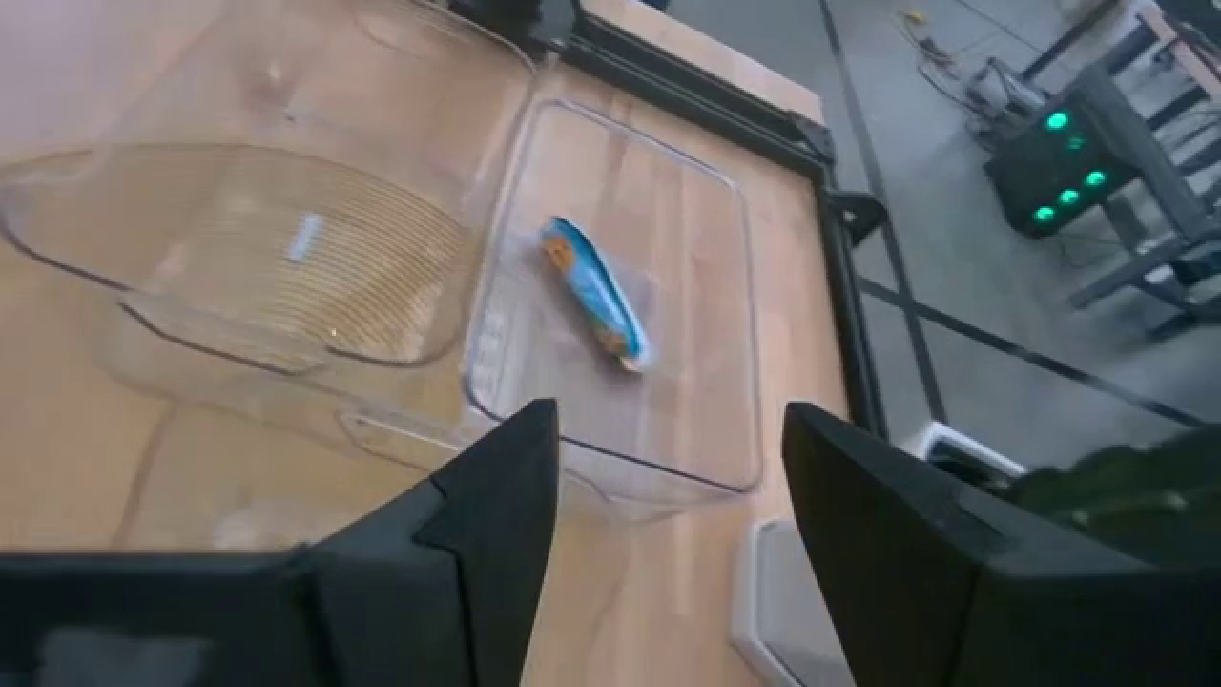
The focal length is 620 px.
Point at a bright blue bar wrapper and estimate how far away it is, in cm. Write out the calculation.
Position in the image: (569, 249)
Edge pixels: (551, 218), (642, 366)
Apparent size = sqrt((642 - 551)^2 + (366 - 218)^2) = 174 px
Actual size: about 12.4 cm
Distance = focal length * actual size / apparent size = 620 * 12.4 / 174 = 44.2 cm
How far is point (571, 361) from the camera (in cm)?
41.4
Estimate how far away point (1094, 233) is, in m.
3.118
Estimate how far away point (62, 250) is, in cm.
31.4
